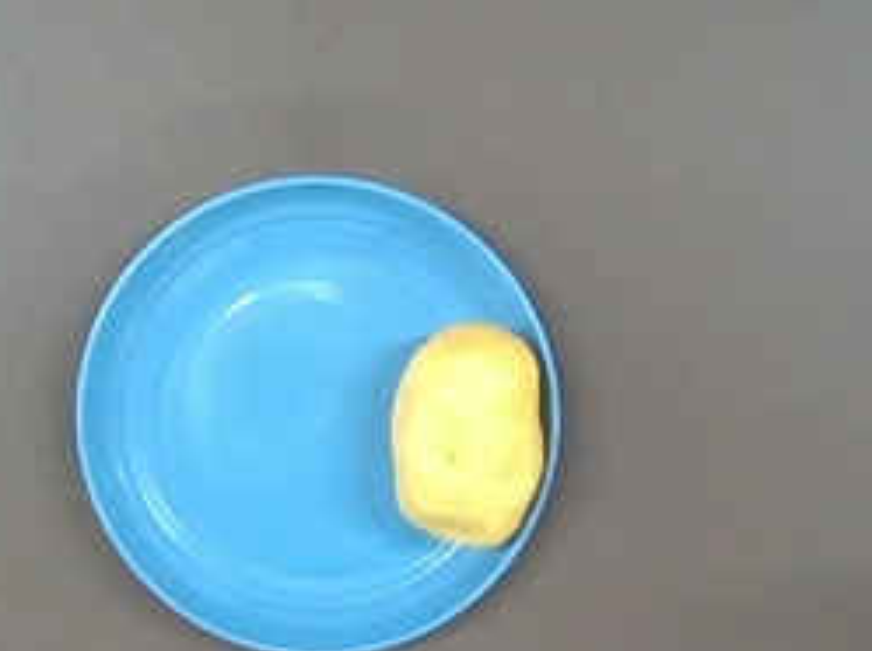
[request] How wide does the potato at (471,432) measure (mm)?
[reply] 61 millimetres
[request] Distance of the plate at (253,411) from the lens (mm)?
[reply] About 579 millimetres.
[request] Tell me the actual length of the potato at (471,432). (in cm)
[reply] Maybe 9.0 centimetres.
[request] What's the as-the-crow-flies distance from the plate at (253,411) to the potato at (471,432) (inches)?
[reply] ~4.0 inches
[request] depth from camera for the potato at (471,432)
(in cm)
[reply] About 53.2 centimetres.
